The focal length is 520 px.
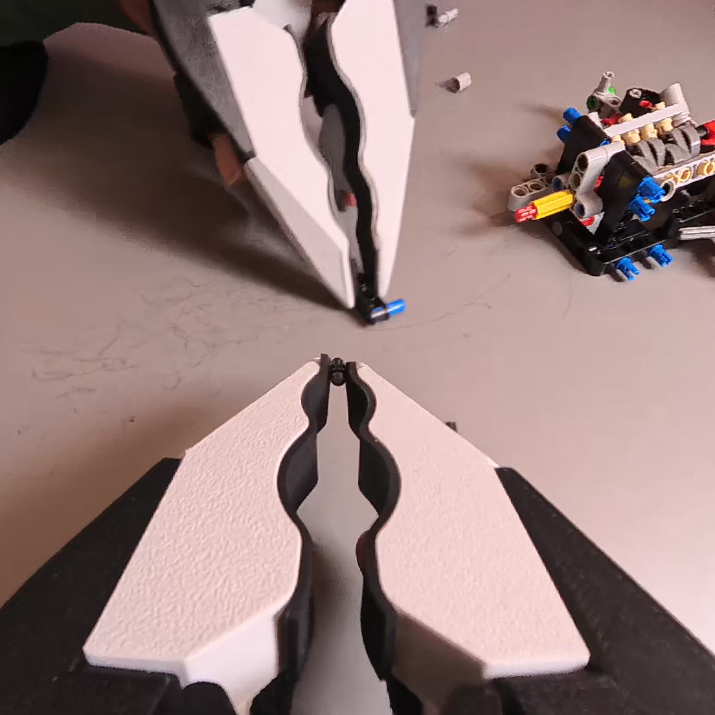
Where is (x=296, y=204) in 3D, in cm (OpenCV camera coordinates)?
(-2.2, -5.1, 18.8)

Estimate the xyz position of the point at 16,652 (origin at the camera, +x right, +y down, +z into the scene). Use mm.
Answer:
(-42, 36, 59)

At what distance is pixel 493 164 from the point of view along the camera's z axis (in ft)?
0.877

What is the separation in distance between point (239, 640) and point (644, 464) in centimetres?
16.2

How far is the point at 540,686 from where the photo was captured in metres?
0.058

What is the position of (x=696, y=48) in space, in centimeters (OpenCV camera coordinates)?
(19.1, -17.1, 32.4)

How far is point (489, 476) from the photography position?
9.1cm

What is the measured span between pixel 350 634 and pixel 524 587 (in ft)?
0.310

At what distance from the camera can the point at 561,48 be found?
1.065 feet

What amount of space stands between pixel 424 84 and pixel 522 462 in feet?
0.735

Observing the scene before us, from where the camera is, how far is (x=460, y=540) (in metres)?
0.078

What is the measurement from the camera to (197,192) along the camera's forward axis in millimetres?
255

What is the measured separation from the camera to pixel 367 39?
7.50 inches

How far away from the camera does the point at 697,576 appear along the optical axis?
0.157 meters

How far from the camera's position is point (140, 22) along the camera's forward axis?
0.225m
